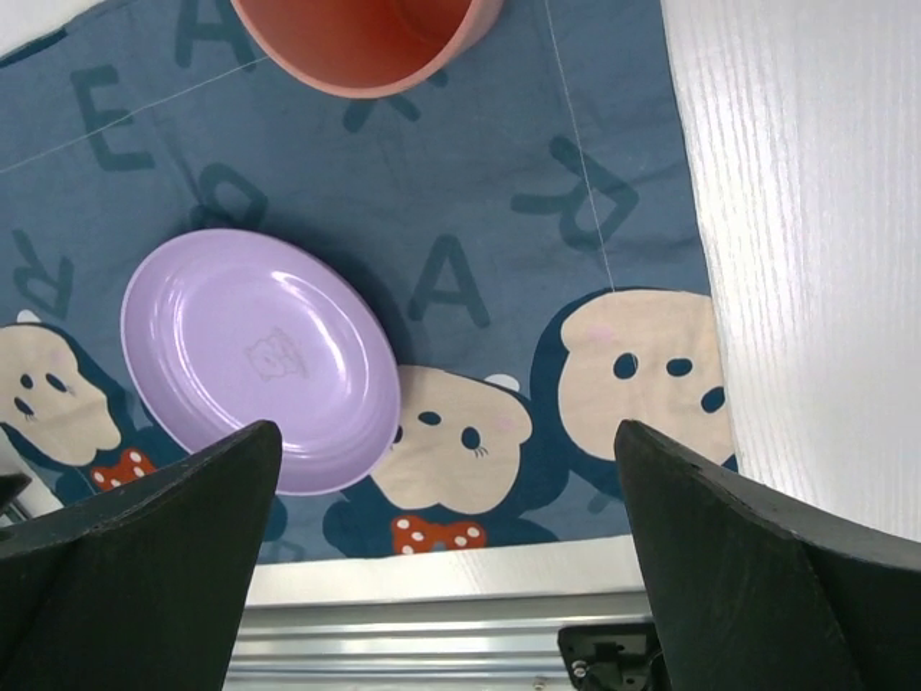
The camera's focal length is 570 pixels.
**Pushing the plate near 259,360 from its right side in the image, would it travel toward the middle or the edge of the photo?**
the edge

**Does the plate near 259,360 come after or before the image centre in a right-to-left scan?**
after

